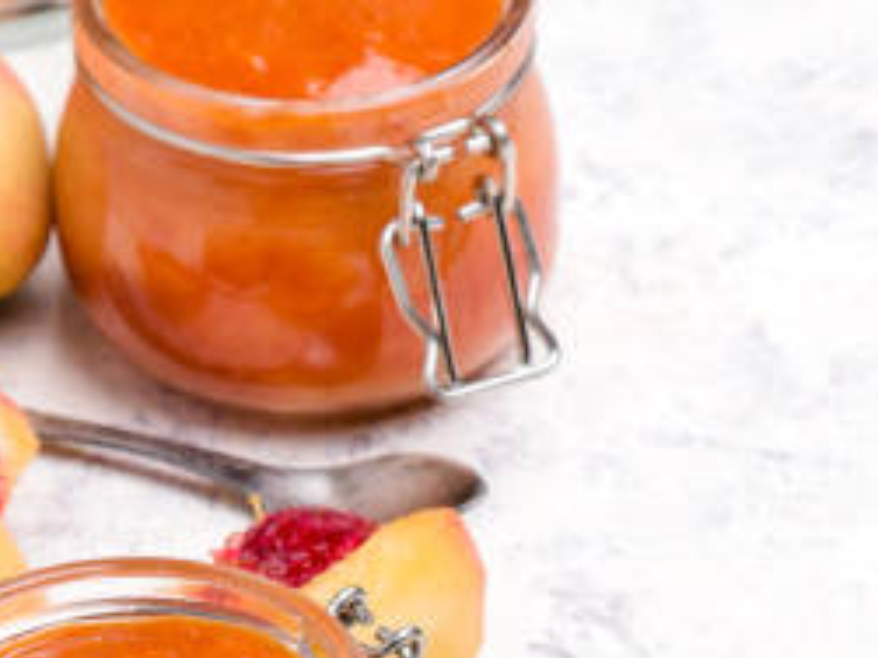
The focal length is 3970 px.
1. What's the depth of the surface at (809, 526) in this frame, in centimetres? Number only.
83.5
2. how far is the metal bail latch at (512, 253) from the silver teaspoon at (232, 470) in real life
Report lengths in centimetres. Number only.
7.5
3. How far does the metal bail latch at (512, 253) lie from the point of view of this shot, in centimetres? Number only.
83.9
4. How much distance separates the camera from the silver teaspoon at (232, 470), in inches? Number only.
32.8
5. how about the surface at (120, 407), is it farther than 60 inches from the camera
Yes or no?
No.
